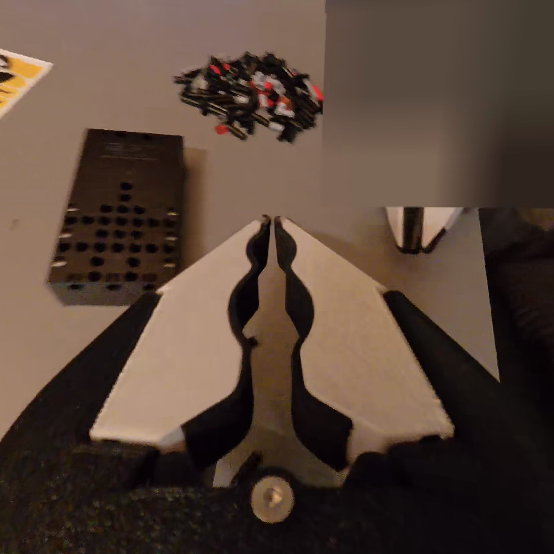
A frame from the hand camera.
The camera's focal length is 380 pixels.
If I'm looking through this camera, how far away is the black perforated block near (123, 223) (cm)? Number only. 19.4
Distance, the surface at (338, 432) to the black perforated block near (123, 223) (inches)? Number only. 6.5
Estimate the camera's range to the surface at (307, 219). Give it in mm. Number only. 245
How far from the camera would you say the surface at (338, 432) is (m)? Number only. 0.070
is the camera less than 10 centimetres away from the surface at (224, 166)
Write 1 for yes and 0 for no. 0
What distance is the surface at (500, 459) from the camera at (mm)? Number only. 63
